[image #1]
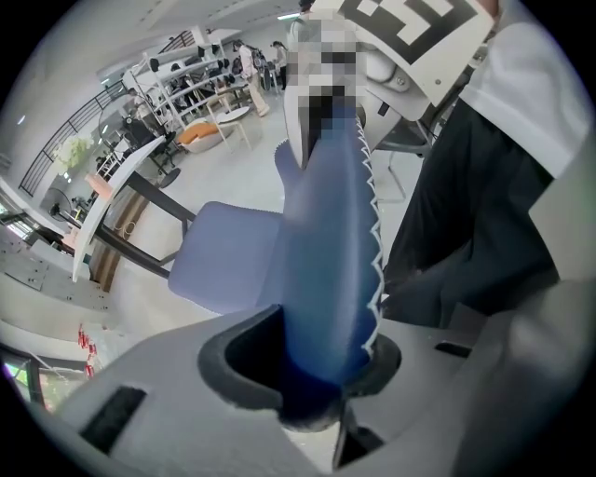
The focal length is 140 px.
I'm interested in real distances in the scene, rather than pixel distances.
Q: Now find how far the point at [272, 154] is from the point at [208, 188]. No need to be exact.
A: Approx. 3 feet.
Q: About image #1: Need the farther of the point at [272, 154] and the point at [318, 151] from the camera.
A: The point at [272, 154].
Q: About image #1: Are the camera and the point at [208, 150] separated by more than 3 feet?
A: Yes.
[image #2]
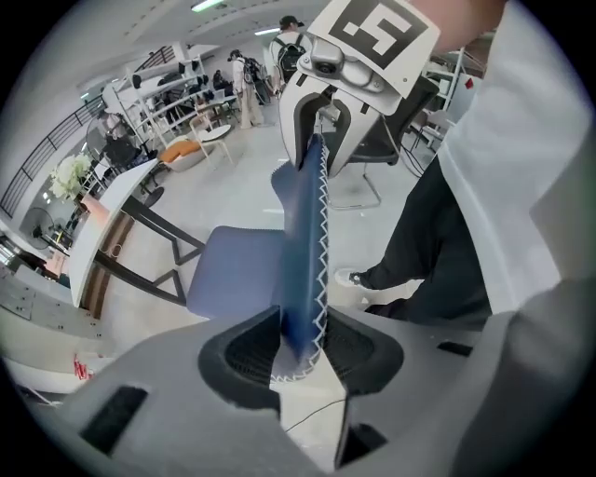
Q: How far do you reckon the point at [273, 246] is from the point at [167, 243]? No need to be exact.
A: Approx. 4 feet.
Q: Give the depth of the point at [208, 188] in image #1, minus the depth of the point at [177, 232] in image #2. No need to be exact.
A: 2 feet.
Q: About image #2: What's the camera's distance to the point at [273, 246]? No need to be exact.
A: Approx. 2 feet.
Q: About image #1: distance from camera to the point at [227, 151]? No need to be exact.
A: Approx. 5 feet.
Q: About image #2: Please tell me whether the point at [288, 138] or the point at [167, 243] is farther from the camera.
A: The point at [167, 243].
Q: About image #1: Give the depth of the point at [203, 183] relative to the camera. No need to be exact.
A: Approx. 5 feet.
